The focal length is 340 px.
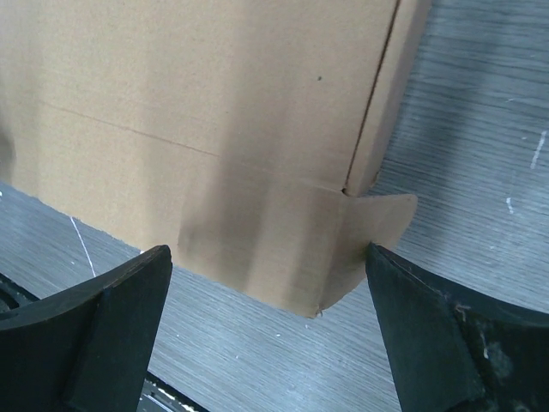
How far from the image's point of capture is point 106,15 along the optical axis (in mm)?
144

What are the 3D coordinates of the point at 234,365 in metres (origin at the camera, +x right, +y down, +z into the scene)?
(-0.027, 0.119, 0.257)

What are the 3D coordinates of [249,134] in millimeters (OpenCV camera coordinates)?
(-8, -29, 129)

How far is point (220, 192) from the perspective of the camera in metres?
0.14

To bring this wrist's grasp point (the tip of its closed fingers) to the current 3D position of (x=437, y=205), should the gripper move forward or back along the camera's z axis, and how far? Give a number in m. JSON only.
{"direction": "forward", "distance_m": 0.021}

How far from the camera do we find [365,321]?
202 millimetres

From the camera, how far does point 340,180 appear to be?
12.0cm

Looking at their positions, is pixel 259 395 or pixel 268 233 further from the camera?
pixel 259 395

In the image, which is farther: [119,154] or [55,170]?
[55,170]

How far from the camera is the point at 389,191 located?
17.8 centimetres

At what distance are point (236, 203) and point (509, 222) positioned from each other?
12.9 cm

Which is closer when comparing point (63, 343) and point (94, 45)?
point (63, 343)

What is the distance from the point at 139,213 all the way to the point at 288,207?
0.253 feet

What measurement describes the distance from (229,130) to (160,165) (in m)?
0.04

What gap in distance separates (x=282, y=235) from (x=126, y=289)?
2.34 inches

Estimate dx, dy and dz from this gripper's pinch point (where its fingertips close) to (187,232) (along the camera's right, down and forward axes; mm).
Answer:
(-35, -8, 3)

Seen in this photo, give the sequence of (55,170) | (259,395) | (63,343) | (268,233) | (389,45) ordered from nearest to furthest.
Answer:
(63,343), (389,45), (268,233), (55,170), (259,395)

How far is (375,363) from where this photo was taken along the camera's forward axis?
207mm

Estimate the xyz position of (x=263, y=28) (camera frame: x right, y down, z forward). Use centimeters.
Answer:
(-0.2, -6.4, 11.9)

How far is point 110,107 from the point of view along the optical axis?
154mm

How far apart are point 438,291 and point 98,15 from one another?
171 millimetres

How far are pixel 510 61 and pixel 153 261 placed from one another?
171 millimetres

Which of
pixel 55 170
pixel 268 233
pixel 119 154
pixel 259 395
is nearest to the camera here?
pixel 268 233

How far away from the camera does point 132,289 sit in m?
0.11

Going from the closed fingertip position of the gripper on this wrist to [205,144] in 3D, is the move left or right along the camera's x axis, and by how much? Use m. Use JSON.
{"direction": "left", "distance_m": 0.024}

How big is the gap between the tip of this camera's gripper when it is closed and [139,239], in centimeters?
6.5

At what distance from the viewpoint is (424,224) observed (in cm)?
17.5
